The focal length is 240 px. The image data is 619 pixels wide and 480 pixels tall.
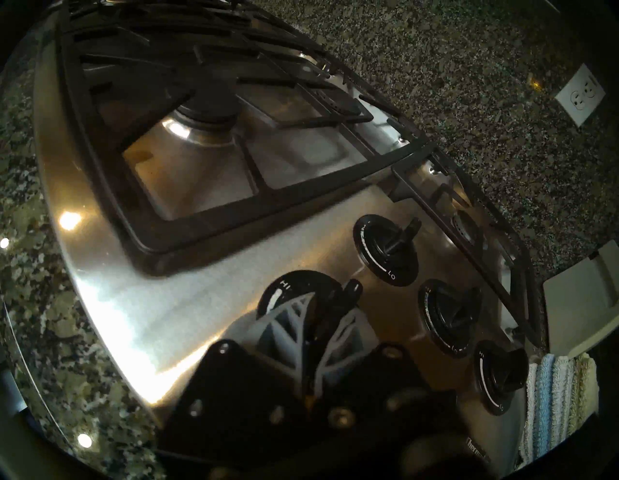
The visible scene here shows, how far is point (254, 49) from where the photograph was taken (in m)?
0.270

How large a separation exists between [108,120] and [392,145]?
1.267 feet

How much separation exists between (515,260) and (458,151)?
238 millimetres

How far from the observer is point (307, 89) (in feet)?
0.873

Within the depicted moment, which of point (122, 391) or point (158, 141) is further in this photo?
point (158, 141)

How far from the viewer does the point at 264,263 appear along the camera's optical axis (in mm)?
138

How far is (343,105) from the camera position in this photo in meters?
0.343

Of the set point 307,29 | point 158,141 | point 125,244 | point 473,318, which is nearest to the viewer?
point 125,244

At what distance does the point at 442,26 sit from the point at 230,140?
1.524 feet

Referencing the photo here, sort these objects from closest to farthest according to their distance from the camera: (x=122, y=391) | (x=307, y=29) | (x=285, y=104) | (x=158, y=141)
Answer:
(x=122, y=391)
(x=158, y=141)
(x=285, y=104)
(x=307, y=29)

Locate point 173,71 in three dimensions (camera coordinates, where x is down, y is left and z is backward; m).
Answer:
(-0.142, 0.112, -0.176)

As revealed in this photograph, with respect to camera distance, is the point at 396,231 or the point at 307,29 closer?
the point at 396,231

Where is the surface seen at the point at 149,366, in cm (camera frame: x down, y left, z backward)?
(5.3, 6.4, -8.6)

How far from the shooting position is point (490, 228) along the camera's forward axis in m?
0.346

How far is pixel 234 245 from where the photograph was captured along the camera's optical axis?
13.6 cm

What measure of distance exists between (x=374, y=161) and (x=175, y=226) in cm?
19.9

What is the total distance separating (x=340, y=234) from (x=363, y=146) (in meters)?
0.123

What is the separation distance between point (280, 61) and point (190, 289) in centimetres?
32.7

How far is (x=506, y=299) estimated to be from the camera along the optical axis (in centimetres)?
21.4

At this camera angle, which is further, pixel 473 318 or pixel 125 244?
pixel 473 318

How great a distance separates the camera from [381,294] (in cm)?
16.6

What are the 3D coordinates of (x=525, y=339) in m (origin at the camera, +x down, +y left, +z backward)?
(0.120, -0.258, -0.223)

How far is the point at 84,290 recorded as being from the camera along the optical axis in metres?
0.088
